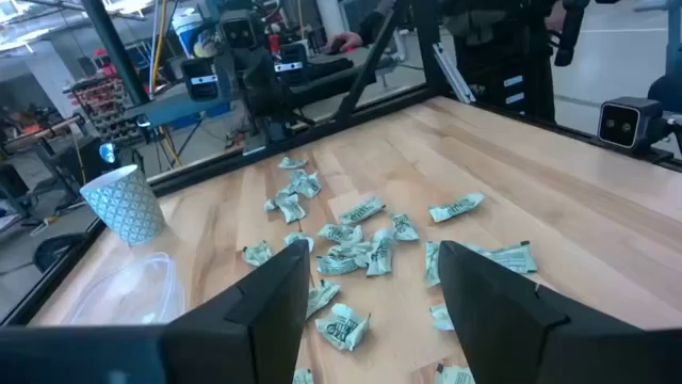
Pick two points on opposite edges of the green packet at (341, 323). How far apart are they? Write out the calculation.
Actual span ≈ 2.6 cm
Opposite edges: (332, 343), (350, 308)
Span in pixels = √((350 - 332)² + (343 - 308)²) = 39 px
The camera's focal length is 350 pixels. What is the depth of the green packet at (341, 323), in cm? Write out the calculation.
Depth = focal length × actual span / span in pixels = 350 × 2.6 / 39 = 23.3 cm
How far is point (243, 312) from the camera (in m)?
0.062
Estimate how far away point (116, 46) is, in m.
0.846
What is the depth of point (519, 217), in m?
0.277
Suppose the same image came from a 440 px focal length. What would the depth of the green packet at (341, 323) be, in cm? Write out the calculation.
Depth = focal length × actual span / span in pixels = 440 × 2.6 / 39 = 29.3 cm
